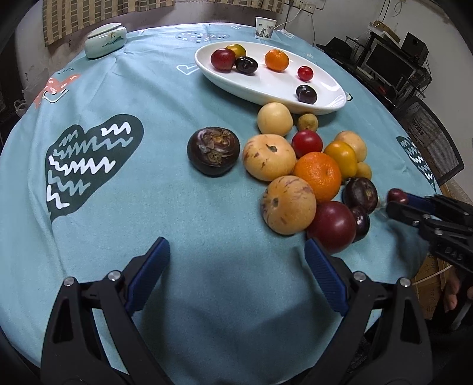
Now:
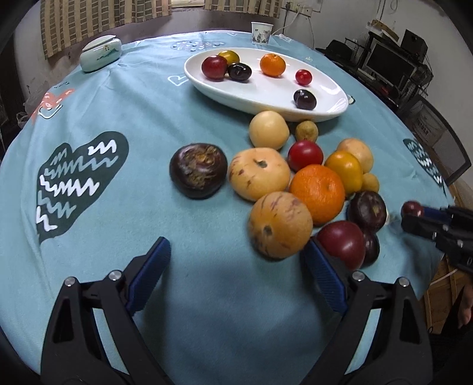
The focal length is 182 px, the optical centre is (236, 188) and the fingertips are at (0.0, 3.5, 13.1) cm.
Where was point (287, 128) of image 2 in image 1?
[292, 119]
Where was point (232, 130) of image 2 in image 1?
[241, 118]
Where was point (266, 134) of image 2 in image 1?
[273, 122]
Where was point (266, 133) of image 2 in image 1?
[273, 122]
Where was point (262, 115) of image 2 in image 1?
[270, 106]
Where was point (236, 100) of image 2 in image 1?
[245, 90]
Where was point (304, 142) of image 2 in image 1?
[306, 131]
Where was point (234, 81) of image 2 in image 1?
[241, 73]
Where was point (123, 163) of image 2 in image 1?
[138, 143]
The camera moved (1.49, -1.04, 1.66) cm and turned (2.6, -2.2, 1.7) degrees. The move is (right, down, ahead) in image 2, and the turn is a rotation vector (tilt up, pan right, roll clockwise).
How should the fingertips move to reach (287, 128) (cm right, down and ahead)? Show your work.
Match in image 1: (292, 119)
Lens distortion: small
Without the rotation = (292, 119) rotated by (-2.6, 2.2, -1.7) degrees = (297, 126)
Parallax in x = 297 - 287 = 10 px
Pixels from centre = 297 - 236 = 61 px
Depth = (focal length × move right - pixels from centre × move ahead) / parallax = (182 × 1.49 - 61 × 1.66) / 10 = (271.18 - 101.26) / 10 = 169.92 / 10 = 17.0 cm
Right of the camera ≈ 5.1 cm
Down from the camera ≈ -5.9 cm
Offset = (right, down, depth) - fingertips = (5.1, -5.9, 17.0) - (0.0, 3.5, 13.1) = (5.1, -9.4, 3.9) cm
Between the fingers? no
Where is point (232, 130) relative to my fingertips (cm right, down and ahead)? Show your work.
Match in image 1: (241, 118)
Lens distortion: small
Without the rotation = (241, 118) rotated by (-2.6, 2.2, -1.7) degrees = (246, 127)
Parallax in x = 246 - 232 = 14 px
Pixels from centre = 246 - 236 = 10 px
Depth = (focal length × move right - pixels from centre × move ahead) / parallax = (182 × 1.49 - 10 × 1.66) / 14 = (271.18 - 16.6) / 14 = 254.58 / 14 = 18.2 cm
Right of the camera = (x - centre x) × depth / focal length = (232 - 236) × 18.2 / 182 = -0.4 cm
Down from the camera = (y - centre y) × depth / focal length = (130 - 188) × 18.2 / 182 = -5.8 cm
Offset = (right, down, depth) - fingertips = (-0.4, -5.8, 18.2) - (0.0, 3.5, 13.1) = (-0.4, -9.3, 5.1) cm
Between the fingers? no
